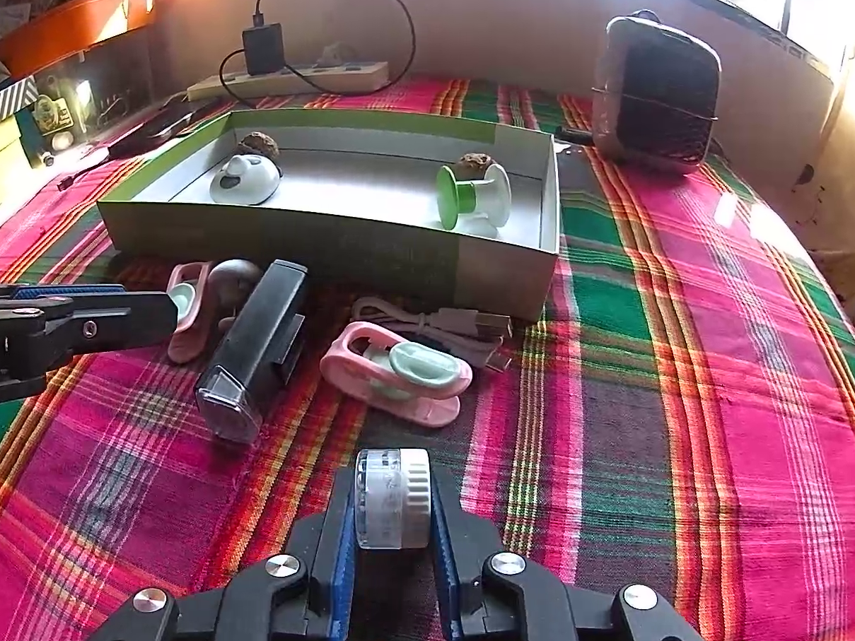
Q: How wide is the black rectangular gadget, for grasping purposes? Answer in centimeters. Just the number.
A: 2.6
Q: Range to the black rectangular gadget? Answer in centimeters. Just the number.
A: 13.4
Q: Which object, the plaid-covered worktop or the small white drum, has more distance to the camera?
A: plaid-covered worktop
